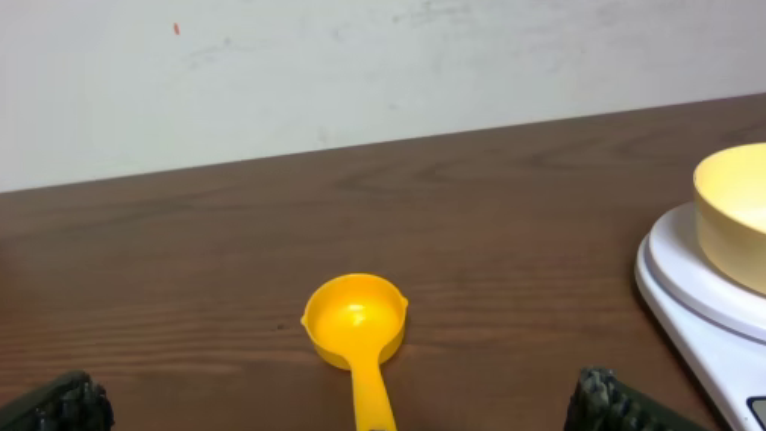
If the robot shifts sideways to the camera's right, does it go toward or away from the white scale @ (748, 337)?
A. away from
B. toward
B
Viewed in portrait after an anticlockwise quarter-turn, does the white scale @ (748, 337) lie toward the top or bottom?
A. top
B. bottom
A
After flipping this image so top swaps with bottom, is the pale yellow bowl @ (760, 178) on the right or left?
A. right
B. left
A
